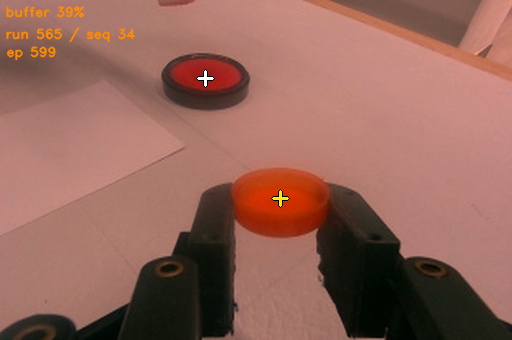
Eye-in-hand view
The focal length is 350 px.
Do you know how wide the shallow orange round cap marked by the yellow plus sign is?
2.3 cm.
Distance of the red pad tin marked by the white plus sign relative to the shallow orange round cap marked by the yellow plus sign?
21.0 cm.
